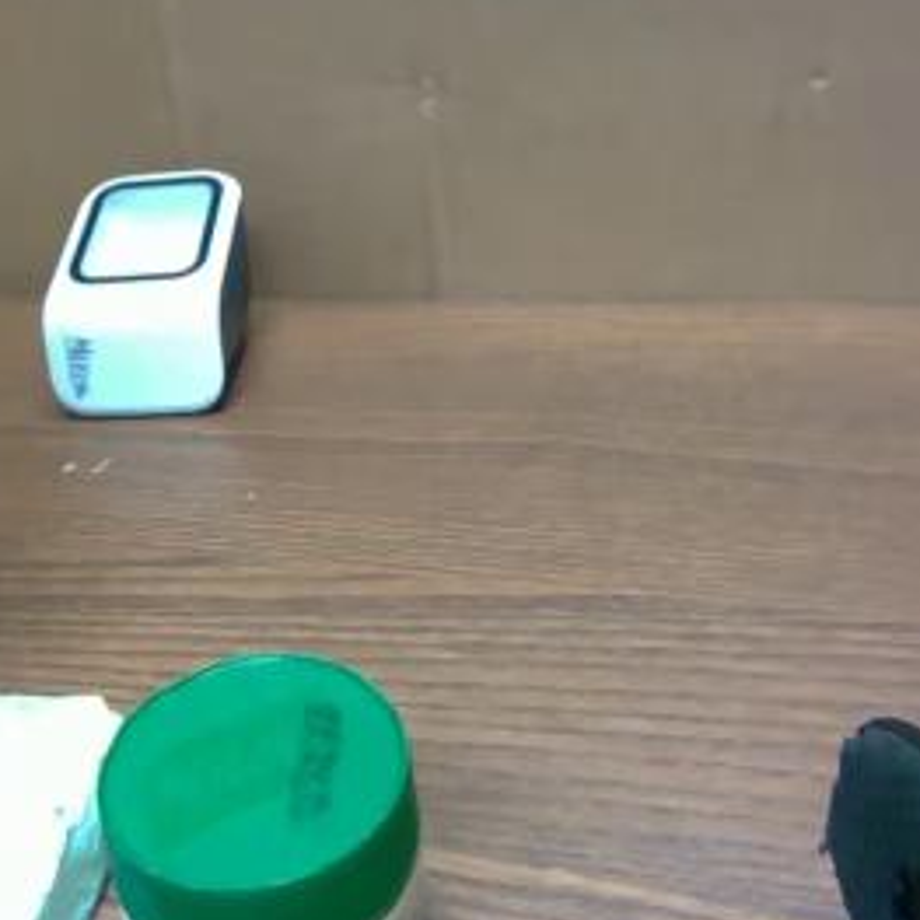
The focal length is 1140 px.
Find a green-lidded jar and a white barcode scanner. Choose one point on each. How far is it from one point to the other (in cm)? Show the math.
Green-lidded jar: pixel (260, 813), depth ≈ 22.3 cm
White barcode scanner: pixel (145, 313), depth ≈ 54.3 cm
Offset across the image ≈ 12.8 cm
Depth offset = 54.3 - 22.3 = 32.0 cm
Distance = √(offset across the image² + depth offset²) = √(12.8² + 32.0²) = 34.5 cm
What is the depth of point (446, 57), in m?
0.592
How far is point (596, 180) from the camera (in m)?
0.594
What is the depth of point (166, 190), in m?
0.605
